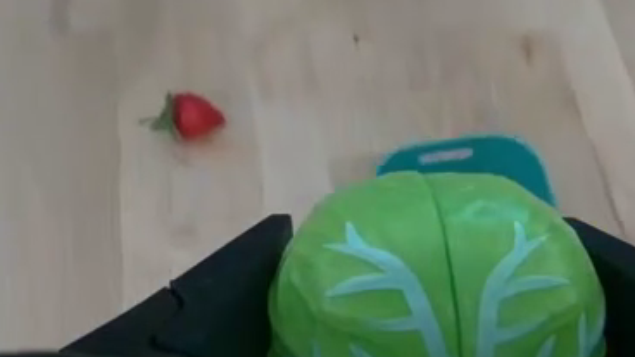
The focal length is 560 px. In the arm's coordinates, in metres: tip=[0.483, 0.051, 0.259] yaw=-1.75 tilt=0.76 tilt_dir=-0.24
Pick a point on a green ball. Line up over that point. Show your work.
Green ball: pixel (439, 309)
Where the gripper would land: (432, 247)
Offset right in the picture ≈ -0.004 m
Offset up in the picture ≈ -0.017 m
Picture right, in the arm's axes = (cos(yaw), sin(yaw)) = (cos(-1.75), sin(-1.75)) = (-0.178, -0.984)
Picture up, in the arm's axes = (-sin(yaw), cos(yaw)) = (0.984, -0.178)
Move = offset right · picture right + offset up · picture up = -0.004 · (-0.178, -0.984) + (-0.017) · (0.984, -0.178) = (-0.016, 0.007) m
New position = tip + move = (0.483, 0.051) + (-0.016, 0.007) = (0.467, 0.058) m
Distance to move = √((-0.016)² + 0.007²) = 0.017 m
Lined up before moving (within 0.02 m)? 0.017 < 0.02, so yes
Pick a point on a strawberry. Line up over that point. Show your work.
Strawberry: pixel (190, 118)
Where the gripper would land: (432, 247)
Offset right in the picture ≈ -0.126 m
Offset up in the picture ≈ 0.142 m
Picture right, in the arm's axes = (cos(yaw), sin(yaw)) = (cos(-1.75), sin(-1.75)) = (-0.178, -0.984)
Picture up, in the arm's axes = (-sin(yaw), cos(yaw)) = (0.984, -0.178)
Move = offset right · picture right + offset up · picture up = -0.126 · (-0.178, -0.984) + 0.142 · (0.984, -0.178) = (0.162, 0.099) m
New position = tip + move = (0.483, 0.051) + (0.162, 0.099) = (0.645, 0.150) m
Distance to move = √(0.162² + 0.099²) = 0.190 m
Lined up before moving (within 0.02 m)? 0.190 ≥ 0.02, so no
